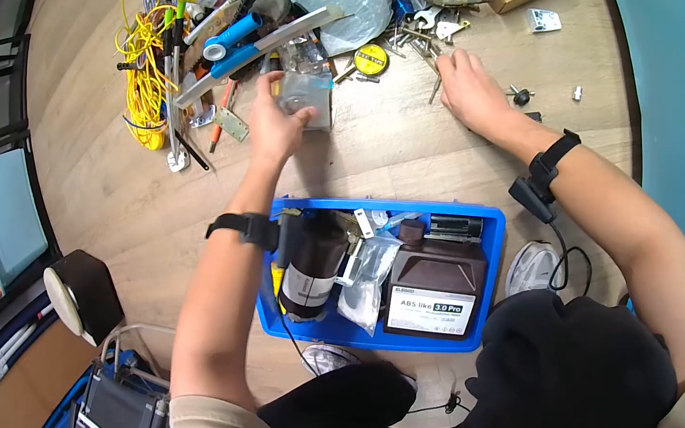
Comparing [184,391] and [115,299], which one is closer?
[184,391]

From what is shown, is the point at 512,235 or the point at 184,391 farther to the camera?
the point at 512,235

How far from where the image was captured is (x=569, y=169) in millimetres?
248

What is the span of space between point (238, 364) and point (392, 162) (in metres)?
0.379

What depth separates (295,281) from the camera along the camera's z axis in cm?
49.9

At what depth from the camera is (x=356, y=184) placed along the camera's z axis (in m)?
0.518

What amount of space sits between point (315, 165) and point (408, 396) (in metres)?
0.539

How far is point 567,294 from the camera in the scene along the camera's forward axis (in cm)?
48.5

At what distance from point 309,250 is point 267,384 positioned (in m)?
0.568

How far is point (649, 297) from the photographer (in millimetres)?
134

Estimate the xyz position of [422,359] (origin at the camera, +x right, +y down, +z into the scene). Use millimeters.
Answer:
(181, 342, 620)

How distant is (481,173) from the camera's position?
45.4 centimetres

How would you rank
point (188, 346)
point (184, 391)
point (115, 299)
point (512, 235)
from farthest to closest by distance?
point (115, 299) → point (512, 235) → point (188, 346) → point (184, 391)

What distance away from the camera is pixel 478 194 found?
18.44 inches

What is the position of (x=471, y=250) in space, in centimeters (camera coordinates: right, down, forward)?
(21.2, 5.8, 45.8)

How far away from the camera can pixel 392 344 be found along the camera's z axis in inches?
20.39

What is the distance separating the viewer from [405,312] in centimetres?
46.5

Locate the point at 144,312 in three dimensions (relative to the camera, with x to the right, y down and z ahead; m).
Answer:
(-0.717, 0.321, 0.839)

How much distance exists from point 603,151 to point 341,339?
24.97 inches

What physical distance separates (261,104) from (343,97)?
0.154m

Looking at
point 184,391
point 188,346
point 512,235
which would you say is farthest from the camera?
point 512,235

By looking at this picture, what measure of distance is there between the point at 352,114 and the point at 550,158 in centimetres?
31.7
